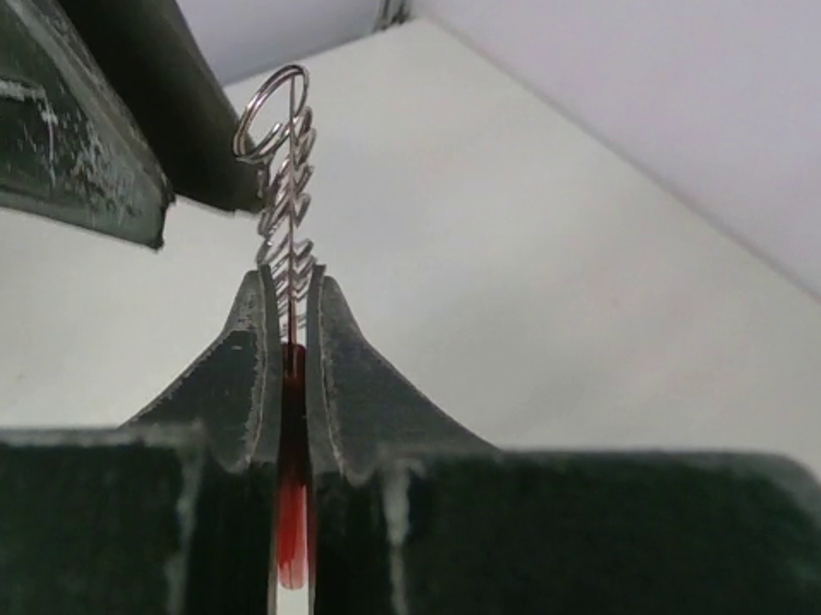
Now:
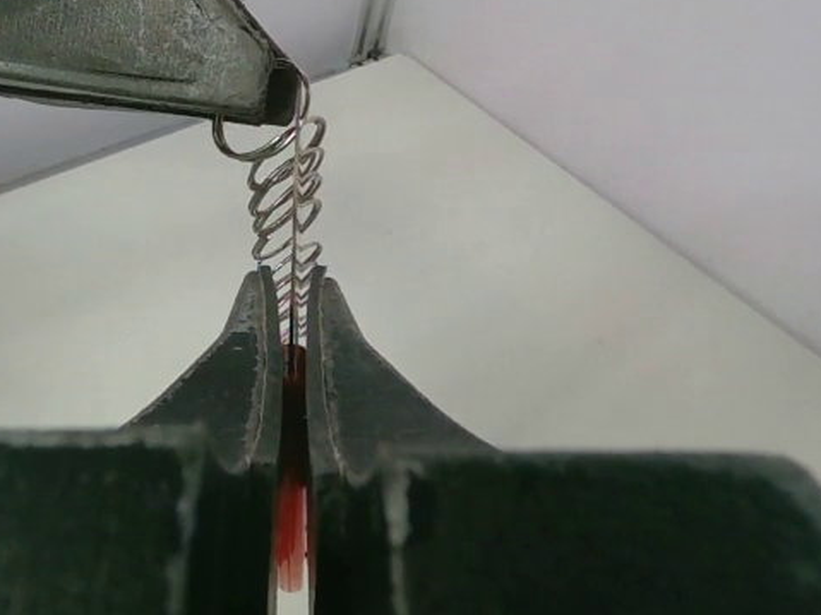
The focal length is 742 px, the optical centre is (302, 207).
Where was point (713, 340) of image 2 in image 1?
[734, 305]
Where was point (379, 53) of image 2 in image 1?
[404, 17]
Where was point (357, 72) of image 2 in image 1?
[380, 38]
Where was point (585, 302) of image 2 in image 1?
[603, 266]
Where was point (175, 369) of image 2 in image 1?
[194, 325]
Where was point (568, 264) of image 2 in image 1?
[587, 229]
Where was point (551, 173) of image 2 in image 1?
[574, 139]
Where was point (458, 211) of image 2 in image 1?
[478, 176]
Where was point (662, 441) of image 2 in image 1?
[674, 403]
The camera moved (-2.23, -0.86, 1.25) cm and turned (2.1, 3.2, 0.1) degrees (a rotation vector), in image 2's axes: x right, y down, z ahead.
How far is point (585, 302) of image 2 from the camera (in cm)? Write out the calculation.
In image 1: (603, 266)
Lens distortion: small
Corrected for the turn = (603, 266) rotated by (-2.1, -3.2, -0.1) degrees = (557, 291)
Shift in x = 557 - 585 = -28 px
Pixels from centre = 557 - 302 = 255 px
Depth = (focal length * move right - pixels from centre * move ahead) / shift = (742 * (-2.23) - 255 * 1.25) / (-28) = (-1654.66 - 318.75) / (-28) = -1973.41 / (-28) = 70.5 cm
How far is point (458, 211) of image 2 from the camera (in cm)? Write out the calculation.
In image 1: (478, 176)
Lens distortion: small
Corrected for the turn = (478, 176) rotated by (-2.1, -3.2, -0.1) degrees = (435, 203)
Shift in x = 435 - 458 = -23 px
Pixels from centre = 435 - 302 = 133 px
Depth = (focal length * move right - pixels from centre * move ahead) / shift = (742 * (-2.23) - 133 * 1.25) / (-23) = (-1654.66 - 166.25) / (-23) = -1820.91 / (-23) = 79.2 cm
